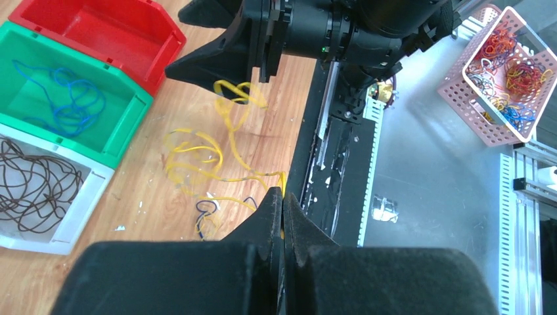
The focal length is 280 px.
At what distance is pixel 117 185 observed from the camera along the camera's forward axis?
41.7 centimetres

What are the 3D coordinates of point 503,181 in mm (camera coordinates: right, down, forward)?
(521, 50, 664)

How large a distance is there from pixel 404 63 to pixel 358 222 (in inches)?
15.26

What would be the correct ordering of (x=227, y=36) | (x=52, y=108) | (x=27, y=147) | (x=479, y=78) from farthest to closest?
1. (x=479, y=78)
2. (x=52, y=108)
3. (x=27, y=147)
4. (x=227, y=36)

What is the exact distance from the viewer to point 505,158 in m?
0.68

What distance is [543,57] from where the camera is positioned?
0.70 meters

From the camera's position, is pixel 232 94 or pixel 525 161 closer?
pixel 232 94

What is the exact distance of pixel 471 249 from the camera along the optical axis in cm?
58.9

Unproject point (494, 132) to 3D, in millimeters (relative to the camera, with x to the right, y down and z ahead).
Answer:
(472, -63, 627)

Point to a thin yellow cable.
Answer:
(226, 118)

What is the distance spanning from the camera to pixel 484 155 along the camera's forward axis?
0.66m

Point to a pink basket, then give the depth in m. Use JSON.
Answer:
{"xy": [473, 115], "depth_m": 0.632}

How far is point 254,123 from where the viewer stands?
0.51 metres

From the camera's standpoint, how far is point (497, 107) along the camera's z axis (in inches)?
24.89

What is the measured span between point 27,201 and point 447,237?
28.06 inches

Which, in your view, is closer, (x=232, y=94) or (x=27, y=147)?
(x=232, y=94)

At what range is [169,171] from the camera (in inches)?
17.48

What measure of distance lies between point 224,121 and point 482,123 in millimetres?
568

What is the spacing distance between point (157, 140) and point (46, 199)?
0.535 feet

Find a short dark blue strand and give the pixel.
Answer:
[207,213]
